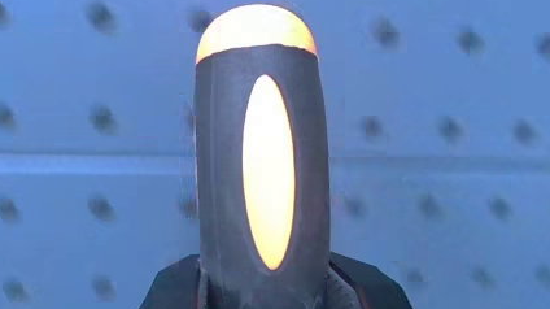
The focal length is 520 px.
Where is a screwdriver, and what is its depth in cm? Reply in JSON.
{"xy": [260, 101], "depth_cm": 8.4}
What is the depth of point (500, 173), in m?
0.148
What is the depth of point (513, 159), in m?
0.147
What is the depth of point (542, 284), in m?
0.159
